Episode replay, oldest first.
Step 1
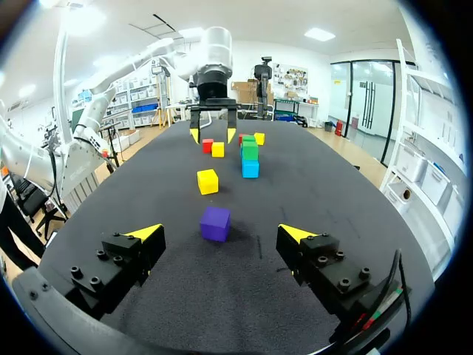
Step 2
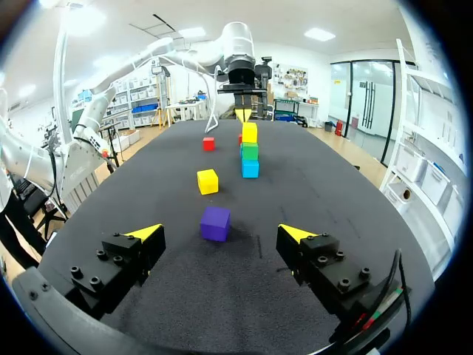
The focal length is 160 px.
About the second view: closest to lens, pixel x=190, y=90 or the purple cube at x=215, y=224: purple cube at x=215, y=224
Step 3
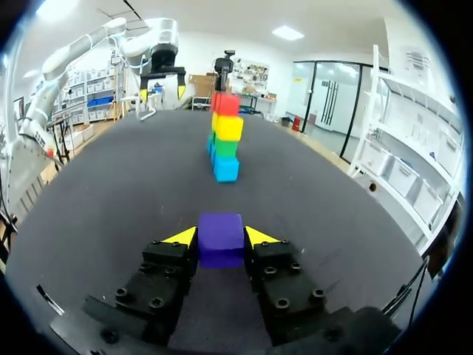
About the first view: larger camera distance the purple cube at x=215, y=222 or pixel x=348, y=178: pixel x=348, y=178
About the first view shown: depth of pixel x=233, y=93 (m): 4.05
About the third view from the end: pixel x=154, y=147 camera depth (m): 0.47
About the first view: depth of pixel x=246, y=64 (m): 3.78
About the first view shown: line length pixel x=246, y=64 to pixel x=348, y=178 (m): 4.72
